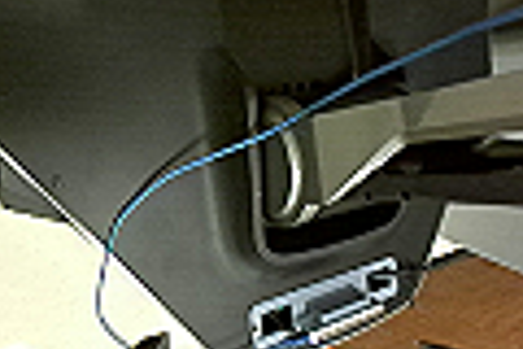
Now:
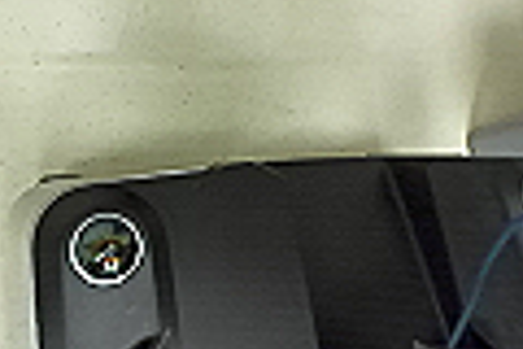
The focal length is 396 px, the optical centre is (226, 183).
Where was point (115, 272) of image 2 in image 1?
out of view
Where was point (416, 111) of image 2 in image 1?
out of view
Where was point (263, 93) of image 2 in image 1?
out of view
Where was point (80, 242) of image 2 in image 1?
out of view
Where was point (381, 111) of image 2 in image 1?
out of view
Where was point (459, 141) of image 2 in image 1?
out of view
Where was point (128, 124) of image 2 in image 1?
out of view
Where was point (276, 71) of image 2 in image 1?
out of view
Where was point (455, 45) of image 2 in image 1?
out of view
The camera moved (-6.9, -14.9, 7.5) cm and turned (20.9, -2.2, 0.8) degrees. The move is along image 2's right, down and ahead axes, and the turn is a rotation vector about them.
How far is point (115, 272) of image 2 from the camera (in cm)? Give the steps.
Same point in image 1: out of view, so can't triangulate
Depth ≈ 29.8 cm
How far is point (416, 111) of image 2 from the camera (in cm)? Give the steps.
Same point in image 1: out of view, so can't triangulate
Depth ≈ 88.6 cm
